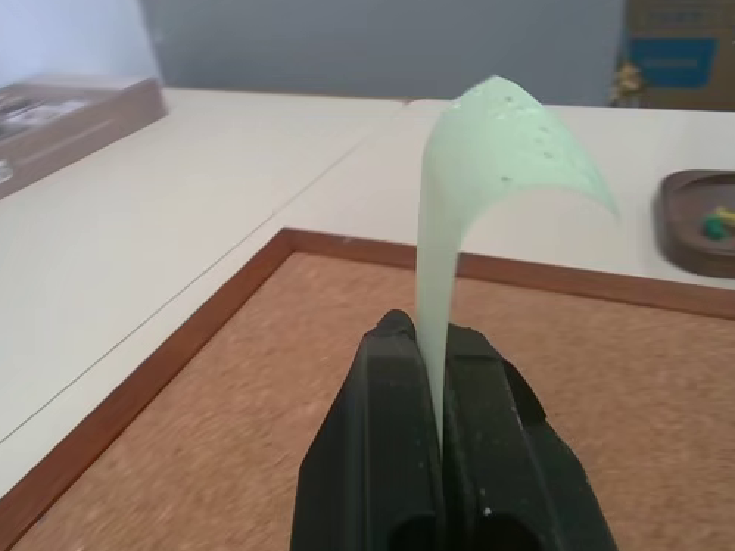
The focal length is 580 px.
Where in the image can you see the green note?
(486,181)

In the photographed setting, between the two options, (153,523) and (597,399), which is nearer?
(153,523)

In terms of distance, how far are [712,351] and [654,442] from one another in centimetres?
5.3

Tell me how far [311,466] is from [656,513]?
0.14 m

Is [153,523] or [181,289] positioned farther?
[181,289]

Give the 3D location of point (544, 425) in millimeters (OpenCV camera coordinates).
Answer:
(21, 18, 67)

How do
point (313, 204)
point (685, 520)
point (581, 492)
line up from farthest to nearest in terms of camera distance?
1. point (313, 204)
2. point (685, 520)
3. point (581, 492)

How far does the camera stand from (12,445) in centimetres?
22.6

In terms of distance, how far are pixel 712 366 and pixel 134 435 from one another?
0.21 metres

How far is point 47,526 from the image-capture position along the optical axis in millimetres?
181

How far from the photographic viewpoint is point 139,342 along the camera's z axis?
0.895 ft

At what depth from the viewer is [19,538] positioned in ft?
0.58

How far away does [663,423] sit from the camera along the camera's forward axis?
0.19m

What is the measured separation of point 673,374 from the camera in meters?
0.20

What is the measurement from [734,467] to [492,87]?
14.6cm

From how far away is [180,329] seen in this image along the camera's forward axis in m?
0.26

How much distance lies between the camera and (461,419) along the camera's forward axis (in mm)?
64

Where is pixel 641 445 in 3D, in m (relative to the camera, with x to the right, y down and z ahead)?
(0.087, 0.054, 0.181)
